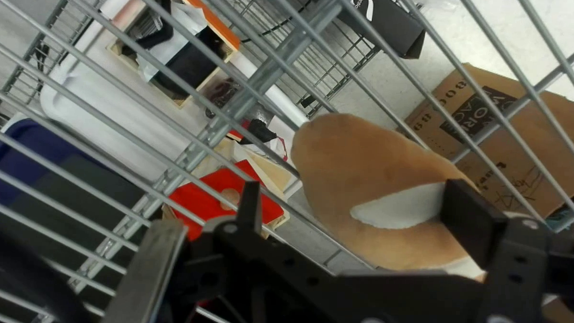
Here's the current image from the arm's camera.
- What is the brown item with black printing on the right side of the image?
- A cardboard box
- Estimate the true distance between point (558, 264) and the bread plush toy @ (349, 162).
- roughly 0.085 m
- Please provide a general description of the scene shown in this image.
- A dark robotic gripper is positioned at a soft tan and white object above a metal wire rack. Beneath and beyond the rack are assorted items, including a cardboard box, white and dark blue containers, and something bright red. A pale floor is visible in the background.
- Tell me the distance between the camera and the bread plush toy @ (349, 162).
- Maybe 0.165 m.
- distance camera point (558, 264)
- The camera is 0.115 m from point (558, 264).
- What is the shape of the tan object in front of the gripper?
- It is elongated with a rounded end.
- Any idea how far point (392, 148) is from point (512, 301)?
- ~0.091 m
